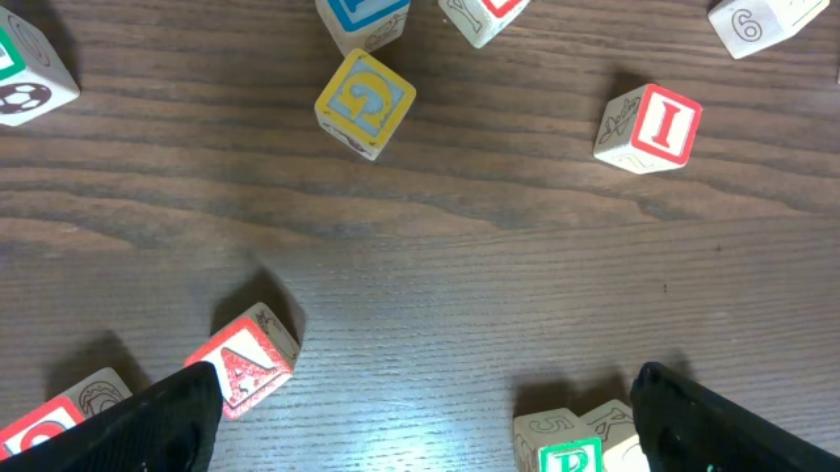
Input: For someone opposite the camera, to bring the block located at (x=651, y=117) closer to the big red-framed cube located at (x=57, y=414), should I say move it to your right or left?
Output: right
Input: Which way does the block located at (x=651, y=117) slide in the picture if it's pulled away from the big red-framed cube located at (x=57, y=414), right or left?
Output: right
